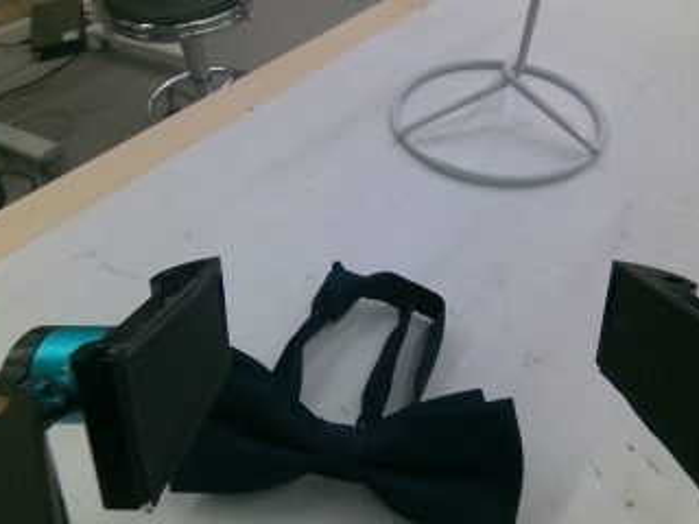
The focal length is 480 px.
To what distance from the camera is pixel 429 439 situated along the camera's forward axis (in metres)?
0.15

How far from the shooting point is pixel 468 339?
20.8cm

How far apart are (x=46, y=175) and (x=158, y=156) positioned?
48.01 inches

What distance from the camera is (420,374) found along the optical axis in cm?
19.6

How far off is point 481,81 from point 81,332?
0.33 meters

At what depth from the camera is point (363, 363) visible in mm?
204

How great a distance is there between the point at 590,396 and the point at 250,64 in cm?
168.2

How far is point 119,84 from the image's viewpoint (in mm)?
1622

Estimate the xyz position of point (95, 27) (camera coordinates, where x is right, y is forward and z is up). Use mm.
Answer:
(-961, 1817, 888)

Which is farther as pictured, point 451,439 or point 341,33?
point 341,33

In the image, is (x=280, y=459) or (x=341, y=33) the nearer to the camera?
(x=280, y=459)

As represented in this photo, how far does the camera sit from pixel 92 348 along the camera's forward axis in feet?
0.21

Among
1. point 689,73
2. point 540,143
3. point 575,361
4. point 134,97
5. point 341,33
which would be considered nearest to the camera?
point 575,361

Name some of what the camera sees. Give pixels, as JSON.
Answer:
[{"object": "dark navy bow tie", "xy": [363, 437]}]

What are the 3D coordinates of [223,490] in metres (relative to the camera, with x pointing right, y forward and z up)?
(-0.043, 0.164, -0.079)

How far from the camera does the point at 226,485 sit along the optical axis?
0.16 m

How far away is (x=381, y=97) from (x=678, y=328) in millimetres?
290

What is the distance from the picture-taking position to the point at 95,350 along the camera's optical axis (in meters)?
0.06
